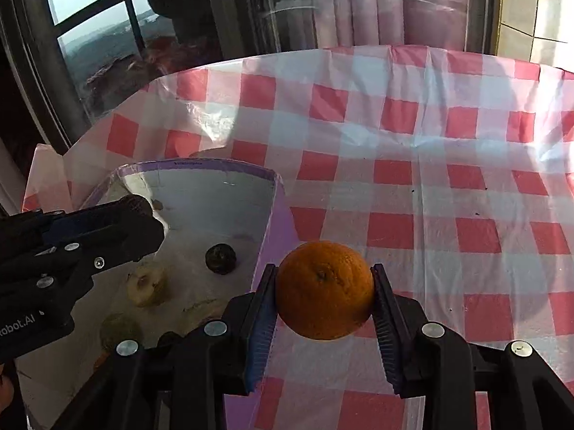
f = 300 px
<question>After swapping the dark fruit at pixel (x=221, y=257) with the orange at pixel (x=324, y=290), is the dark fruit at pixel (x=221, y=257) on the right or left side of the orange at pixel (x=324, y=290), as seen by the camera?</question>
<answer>right</answer>
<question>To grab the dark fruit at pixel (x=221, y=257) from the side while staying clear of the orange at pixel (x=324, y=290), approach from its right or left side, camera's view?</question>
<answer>left</answer>
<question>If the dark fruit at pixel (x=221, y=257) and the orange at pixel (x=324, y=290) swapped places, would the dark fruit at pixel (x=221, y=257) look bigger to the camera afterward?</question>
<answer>yes</answer>
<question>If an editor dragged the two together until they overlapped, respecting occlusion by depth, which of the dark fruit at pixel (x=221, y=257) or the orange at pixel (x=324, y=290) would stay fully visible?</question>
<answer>the orange</answer>
